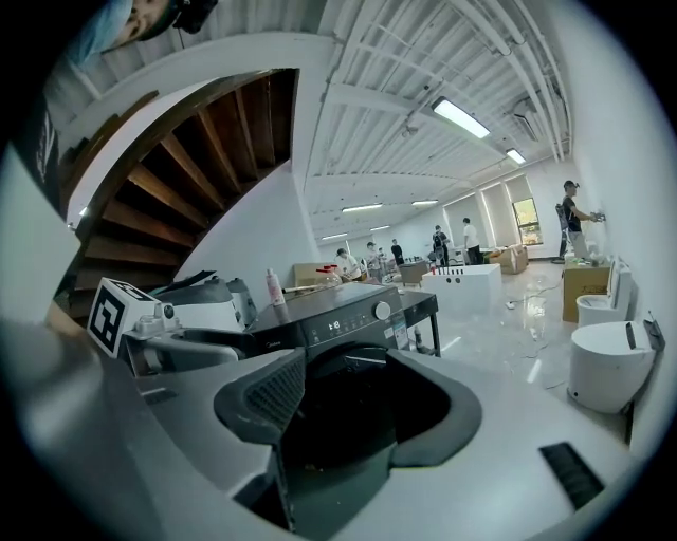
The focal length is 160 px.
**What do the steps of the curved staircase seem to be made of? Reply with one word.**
Wood

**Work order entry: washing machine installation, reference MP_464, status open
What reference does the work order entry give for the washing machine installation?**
The reference given for the installation is MP_464.

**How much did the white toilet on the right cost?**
I can't tell what the toilet cost from a photo.

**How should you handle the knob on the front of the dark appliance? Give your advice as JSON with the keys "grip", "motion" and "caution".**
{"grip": "close the jaws gently around the rim of the knob", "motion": "rotate slowly about the knob's axis", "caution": "avoid pulling it outward or squeezing hard"}

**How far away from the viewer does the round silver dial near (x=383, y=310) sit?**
0.56 meters

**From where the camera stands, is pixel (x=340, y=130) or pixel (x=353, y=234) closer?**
pixel (x=340, y=130)

